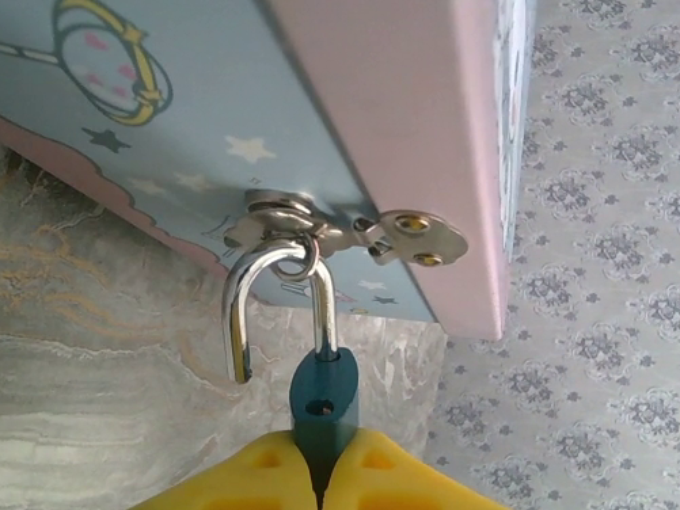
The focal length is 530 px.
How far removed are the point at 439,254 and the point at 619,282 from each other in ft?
1.999

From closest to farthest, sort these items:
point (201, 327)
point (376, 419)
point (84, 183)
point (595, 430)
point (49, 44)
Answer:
point (49, 44), point (84, 183), point (201, 327), point (376, 419), point (595, 430)

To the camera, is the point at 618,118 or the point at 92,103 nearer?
the point at 92,103

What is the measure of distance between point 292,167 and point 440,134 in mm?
23

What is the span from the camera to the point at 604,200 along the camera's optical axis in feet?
2.090

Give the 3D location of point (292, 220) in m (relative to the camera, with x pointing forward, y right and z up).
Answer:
(0.087, -0.008, 0.006)

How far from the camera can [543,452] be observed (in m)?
0.626

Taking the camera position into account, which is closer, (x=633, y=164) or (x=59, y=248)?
(x=59, y=248)

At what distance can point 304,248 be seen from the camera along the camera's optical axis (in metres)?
0.089

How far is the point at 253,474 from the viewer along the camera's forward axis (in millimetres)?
75

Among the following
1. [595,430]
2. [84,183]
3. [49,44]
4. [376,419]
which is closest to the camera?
[49,44]

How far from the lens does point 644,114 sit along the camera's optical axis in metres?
0.633

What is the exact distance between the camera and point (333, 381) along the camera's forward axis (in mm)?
88

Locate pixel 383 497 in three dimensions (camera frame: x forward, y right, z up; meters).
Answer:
(0.070, 0.006, -0.032)

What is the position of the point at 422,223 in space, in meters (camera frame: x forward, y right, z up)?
(0.082, 0.013, 0.005)

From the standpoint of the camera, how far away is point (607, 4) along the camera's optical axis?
25.96 inches

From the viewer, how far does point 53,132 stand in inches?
3.15

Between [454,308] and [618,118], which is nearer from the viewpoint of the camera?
[454,308]

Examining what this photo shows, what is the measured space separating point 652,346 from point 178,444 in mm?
592

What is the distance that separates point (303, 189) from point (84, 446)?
9.5 centimetres

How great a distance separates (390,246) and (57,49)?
0.187ft

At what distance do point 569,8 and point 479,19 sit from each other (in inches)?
29.07

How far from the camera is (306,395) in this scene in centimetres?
8.6
